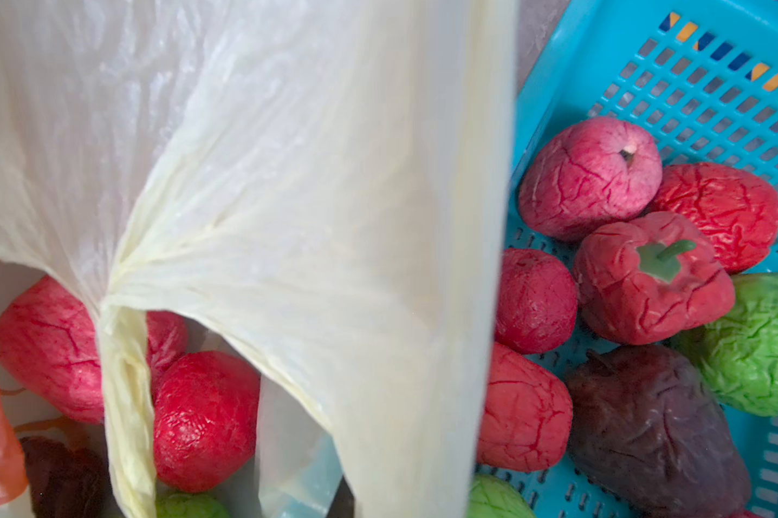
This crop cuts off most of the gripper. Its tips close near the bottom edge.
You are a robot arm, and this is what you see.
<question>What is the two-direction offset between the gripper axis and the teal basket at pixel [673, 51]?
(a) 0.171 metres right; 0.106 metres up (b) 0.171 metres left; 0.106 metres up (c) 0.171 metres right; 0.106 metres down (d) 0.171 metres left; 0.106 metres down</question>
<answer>a</answer>
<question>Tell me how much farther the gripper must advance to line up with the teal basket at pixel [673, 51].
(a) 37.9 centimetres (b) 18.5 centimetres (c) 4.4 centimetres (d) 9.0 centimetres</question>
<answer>b</answer>
